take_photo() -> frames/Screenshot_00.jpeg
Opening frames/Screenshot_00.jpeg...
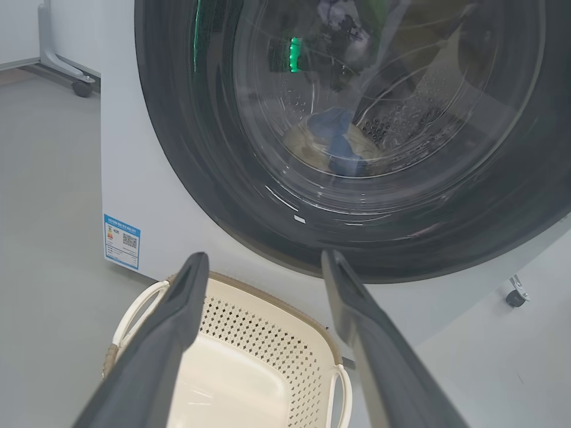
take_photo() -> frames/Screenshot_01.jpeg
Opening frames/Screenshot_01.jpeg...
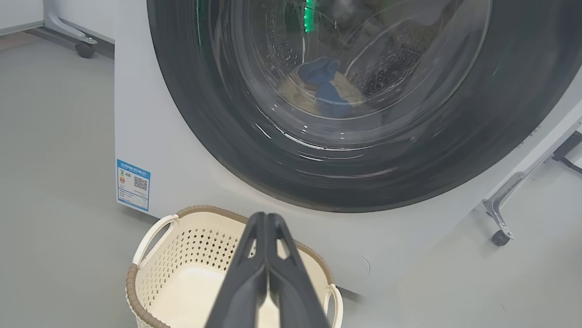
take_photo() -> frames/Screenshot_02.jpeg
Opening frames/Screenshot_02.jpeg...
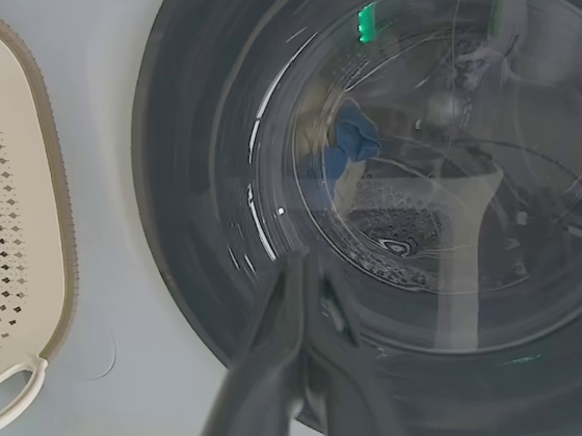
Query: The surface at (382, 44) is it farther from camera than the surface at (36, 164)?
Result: no
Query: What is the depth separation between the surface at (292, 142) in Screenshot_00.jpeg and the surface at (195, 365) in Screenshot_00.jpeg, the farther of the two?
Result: 123 mm
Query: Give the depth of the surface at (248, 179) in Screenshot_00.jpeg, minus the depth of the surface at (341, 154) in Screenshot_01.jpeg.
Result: -75 mm
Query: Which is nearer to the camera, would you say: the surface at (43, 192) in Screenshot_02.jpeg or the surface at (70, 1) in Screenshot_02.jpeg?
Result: the surface at (70, 1) in Screenshot_02.jpeg
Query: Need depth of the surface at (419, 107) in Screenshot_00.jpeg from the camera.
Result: 310 mm
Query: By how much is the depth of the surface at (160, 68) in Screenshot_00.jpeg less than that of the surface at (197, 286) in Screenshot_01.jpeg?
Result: 239 mm
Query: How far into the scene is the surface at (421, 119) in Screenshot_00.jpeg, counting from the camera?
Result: 318 mm
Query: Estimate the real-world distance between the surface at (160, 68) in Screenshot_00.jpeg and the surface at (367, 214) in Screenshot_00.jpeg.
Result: 289 mm
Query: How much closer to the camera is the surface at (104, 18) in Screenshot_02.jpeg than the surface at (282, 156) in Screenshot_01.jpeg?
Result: 76 mm
